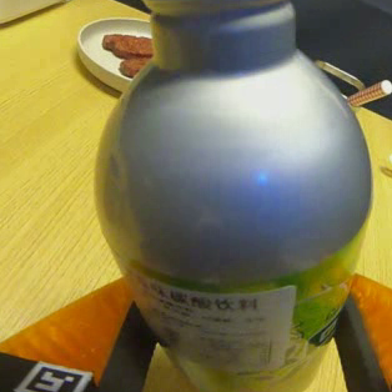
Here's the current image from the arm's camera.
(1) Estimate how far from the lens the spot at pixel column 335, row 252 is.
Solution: Roughly 3.3in.
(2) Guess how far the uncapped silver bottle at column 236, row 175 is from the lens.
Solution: Roughly 2.8in.
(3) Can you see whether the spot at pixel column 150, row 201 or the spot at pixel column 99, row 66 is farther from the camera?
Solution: The spot at pixel column 99, row 66.
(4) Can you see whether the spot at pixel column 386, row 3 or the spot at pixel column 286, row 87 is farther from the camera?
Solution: The spot at pixel column 386, row 3.
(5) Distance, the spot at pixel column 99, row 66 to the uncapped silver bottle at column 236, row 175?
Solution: Roughly 15.4in.
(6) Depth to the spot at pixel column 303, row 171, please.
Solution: Roughly 2.8in.
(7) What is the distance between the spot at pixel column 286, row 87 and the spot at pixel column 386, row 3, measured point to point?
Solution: Roughly 28.3in.
